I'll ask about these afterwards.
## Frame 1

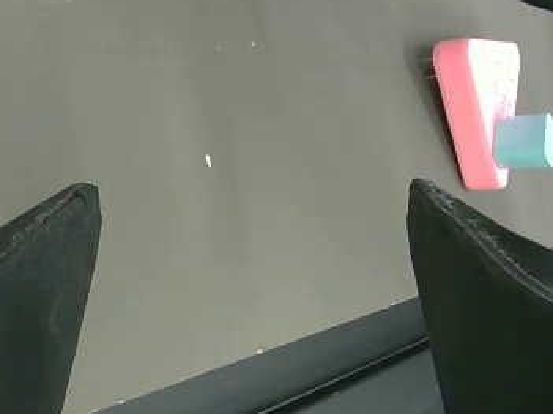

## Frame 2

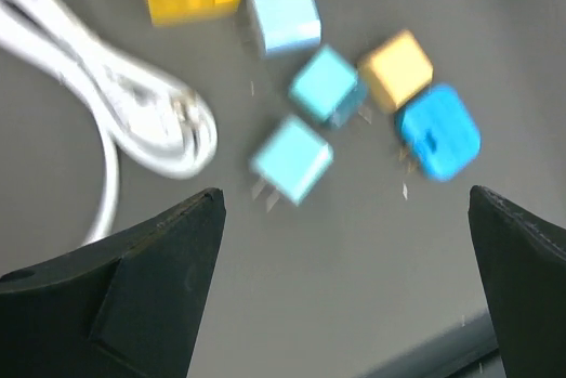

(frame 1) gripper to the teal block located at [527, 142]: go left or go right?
right

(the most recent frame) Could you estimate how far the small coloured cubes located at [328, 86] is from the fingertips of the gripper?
16.2 centimetres

